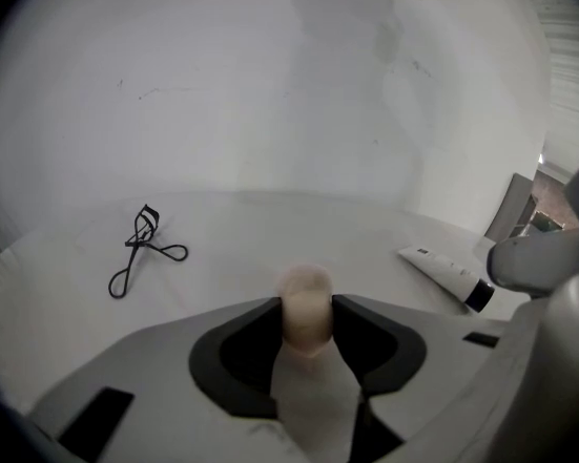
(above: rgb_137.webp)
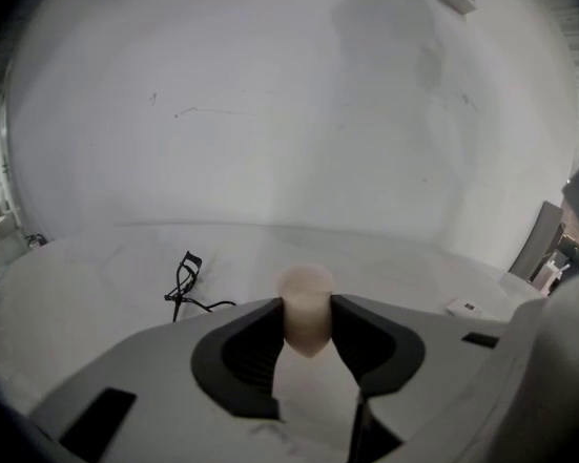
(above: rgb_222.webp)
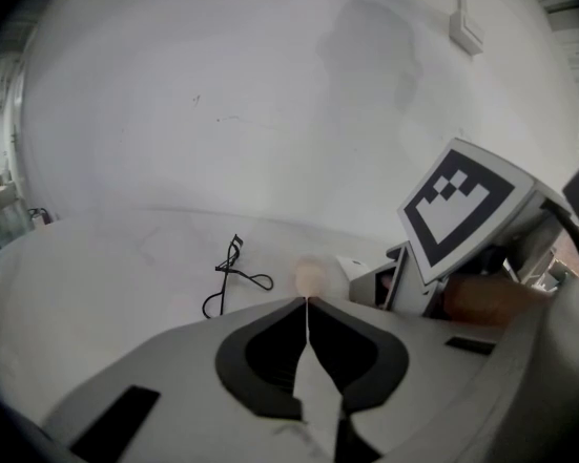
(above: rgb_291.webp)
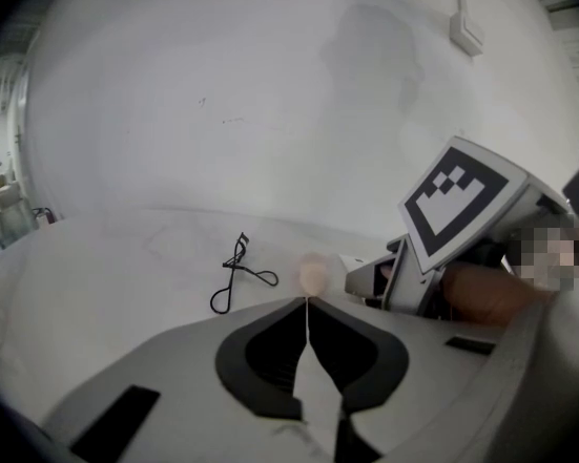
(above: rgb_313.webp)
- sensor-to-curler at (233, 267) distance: 7.4 inches
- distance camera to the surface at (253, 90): 8.6 inches
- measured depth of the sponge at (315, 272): 7.1 inches
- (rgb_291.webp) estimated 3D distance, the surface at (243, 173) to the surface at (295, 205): 4.6 inches
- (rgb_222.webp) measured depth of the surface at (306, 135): 7.9 inches
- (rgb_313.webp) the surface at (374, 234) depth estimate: 13.2 inches
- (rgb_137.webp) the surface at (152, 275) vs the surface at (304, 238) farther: the surface at (304, 238)
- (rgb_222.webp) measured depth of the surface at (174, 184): 8.9 inches
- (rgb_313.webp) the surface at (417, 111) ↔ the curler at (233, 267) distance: 17.0 inches
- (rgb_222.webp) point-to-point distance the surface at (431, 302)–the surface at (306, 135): 11.0 inches
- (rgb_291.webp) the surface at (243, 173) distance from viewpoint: 11.0 inches
